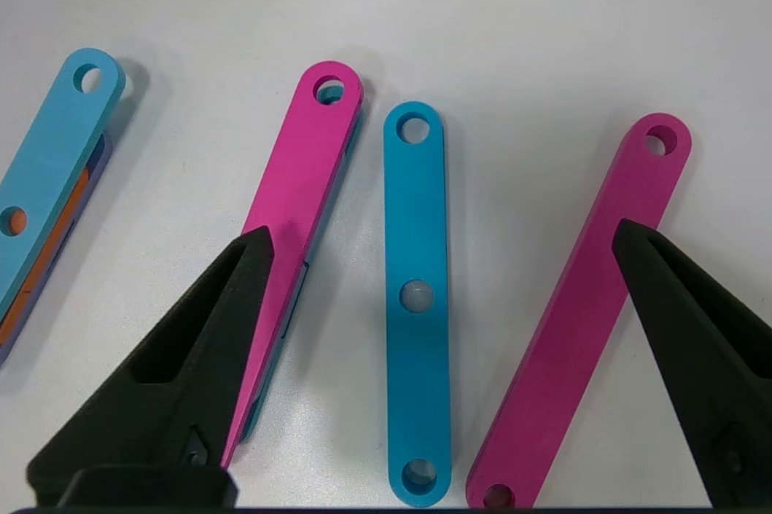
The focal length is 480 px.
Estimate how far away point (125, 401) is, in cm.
7.5
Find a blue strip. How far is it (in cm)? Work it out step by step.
Pixel: (414, 161)
Endpoints: (386, 305), (446, 304)
Size in pixels = sqrt((446 - 386)^2 + (305 - 304)^2) = 60 px
True size ≈ 1.8 cm
Depth = focal length * true size / size in pixels = 480 * 1.8 / 60 = 14.4 cm
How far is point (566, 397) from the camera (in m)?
0.131
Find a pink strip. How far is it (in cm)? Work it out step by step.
Pixel: (515, 458)
Endpoints: (549, 301), (612, 329)
Size in pixels = sqrt((612 - 549)^2 + (329 - 301)^2) = 69 px
True size ≈ 1.9 cm
Depth = focal length * true size / size in pixels = 480 * 1.9 / 69 = 13.2 cm
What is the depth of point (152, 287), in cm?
15.1
